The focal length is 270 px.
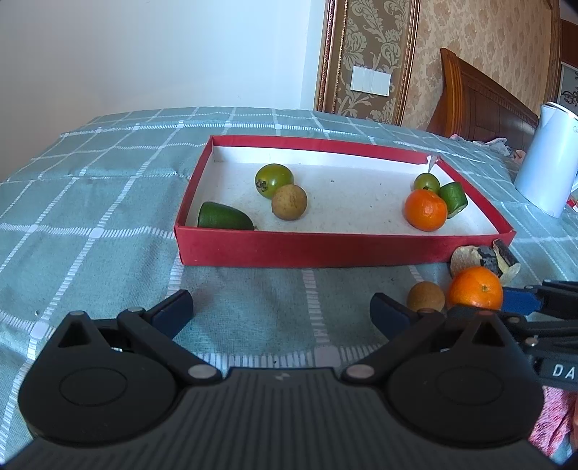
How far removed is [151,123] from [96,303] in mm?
415

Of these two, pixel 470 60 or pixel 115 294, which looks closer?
pixel 115 294

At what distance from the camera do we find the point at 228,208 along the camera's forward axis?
0.184 metres

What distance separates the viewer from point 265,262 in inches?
6.96

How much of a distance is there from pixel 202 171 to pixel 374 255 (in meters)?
0.172

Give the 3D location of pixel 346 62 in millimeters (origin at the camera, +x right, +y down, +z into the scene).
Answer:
(210, -537, 735)

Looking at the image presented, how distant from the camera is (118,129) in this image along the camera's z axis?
0.423m

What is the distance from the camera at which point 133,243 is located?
0.187 metres

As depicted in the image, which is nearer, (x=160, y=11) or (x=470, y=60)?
(x=160, y=11)

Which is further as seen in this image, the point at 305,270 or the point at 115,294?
the point at 305,270

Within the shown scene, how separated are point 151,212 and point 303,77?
782 mm

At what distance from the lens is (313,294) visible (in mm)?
169

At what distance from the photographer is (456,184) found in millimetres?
248

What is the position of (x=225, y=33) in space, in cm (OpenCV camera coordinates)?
(-16.7, -58.7, 64.0)

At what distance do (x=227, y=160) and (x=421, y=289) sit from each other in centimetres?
25.3

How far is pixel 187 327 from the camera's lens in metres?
0.138

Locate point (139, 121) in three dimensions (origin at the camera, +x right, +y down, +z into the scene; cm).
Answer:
(-29.0, -21.9, 46.5)

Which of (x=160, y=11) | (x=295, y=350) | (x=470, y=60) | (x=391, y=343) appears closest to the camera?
(x=391, y=343)

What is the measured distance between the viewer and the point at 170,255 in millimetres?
183

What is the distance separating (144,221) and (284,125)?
33.7 cm

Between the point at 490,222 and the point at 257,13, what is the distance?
820 millimetres

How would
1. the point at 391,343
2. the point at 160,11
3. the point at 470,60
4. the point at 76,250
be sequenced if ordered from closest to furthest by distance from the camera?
the point at 391,343
the point at 76,250
the point at 160,11
the point at 470,60

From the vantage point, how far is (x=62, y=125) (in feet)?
1.967
